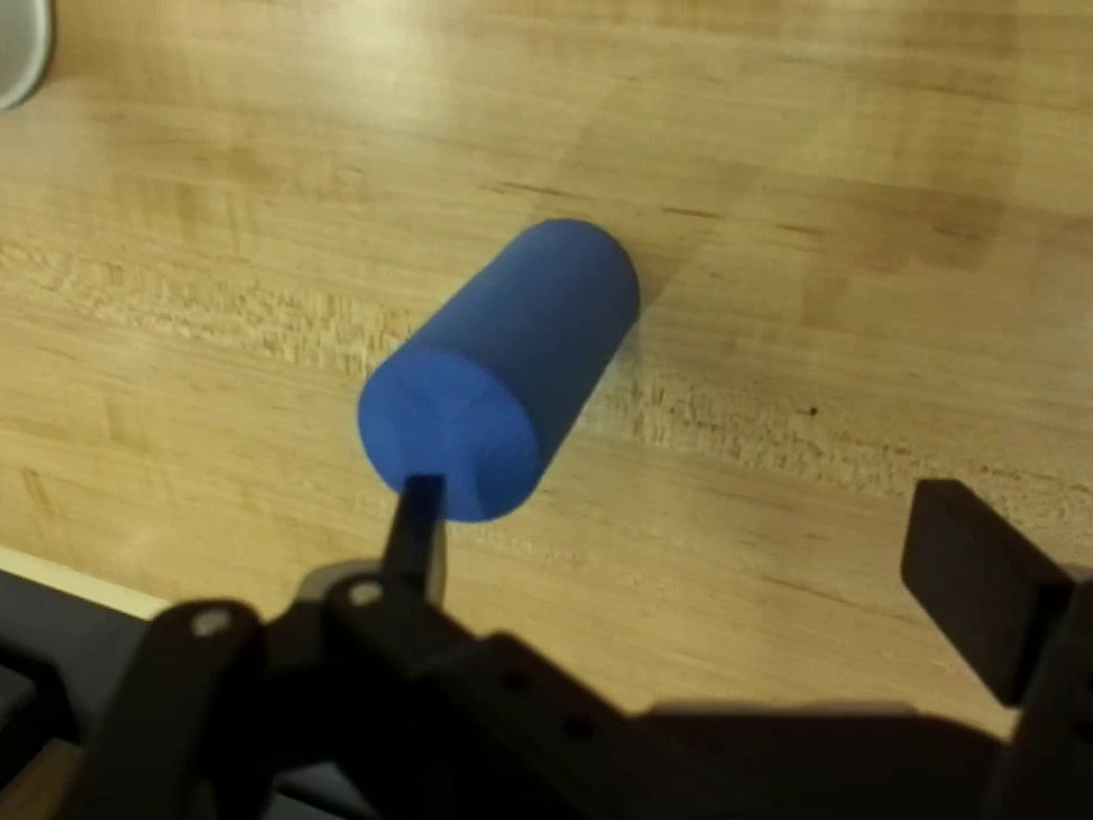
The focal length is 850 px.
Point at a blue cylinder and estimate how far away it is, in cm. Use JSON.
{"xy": [479, 390], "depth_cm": 14.6}
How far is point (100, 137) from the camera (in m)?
0.25
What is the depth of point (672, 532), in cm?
23.9
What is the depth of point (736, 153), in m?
0.19
